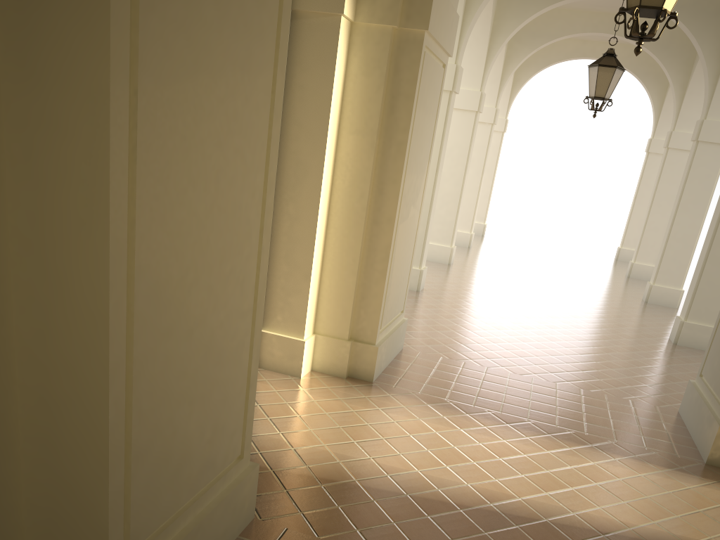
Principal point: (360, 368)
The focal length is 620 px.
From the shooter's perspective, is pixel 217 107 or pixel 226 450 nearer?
pixel 217 107

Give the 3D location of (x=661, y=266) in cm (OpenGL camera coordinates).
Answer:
(687, 231, -1400)

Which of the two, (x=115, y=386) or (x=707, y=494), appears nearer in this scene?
(x=115, y=386)

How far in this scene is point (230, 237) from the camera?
10.1 feet

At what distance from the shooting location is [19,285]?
2.41 metres

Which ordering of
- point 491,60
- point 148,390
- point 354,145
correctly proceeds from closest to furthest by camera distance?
point 148,390
point 354,145
point 491,60

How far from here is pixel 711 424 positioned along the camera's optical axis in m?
6.25

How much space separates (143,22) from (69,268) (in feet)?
2.99

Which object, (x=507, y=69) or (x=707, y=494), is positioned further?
(x=507, y=69)

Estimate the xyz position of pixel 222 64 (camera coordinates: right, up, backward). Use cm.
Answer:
(-60, 132, -267)

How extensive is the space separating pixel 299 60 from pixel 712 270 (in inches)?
314

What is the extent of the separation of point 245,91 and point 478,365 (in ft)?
18.8

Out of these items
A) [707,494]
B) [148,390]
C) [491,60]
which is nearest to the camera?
[148,390]

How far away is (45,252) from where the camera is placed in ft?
7.64

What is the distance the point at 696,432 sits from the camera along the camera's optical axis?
6667mm

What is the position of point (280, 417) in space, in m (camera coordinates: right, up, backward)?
(-0.75, -0.46, -5.78)

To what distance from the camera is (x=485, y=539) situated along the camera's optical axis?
14.4 feet

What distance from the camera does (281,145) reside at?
613 centimetres

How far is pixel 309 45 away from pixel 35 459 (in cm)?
472

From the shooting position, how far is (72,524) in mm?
2710

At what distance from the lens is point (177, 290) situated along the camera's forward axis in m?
2.74

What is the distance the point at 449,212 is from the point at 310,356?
9.31 m

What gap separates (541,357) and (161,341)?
23.2ft
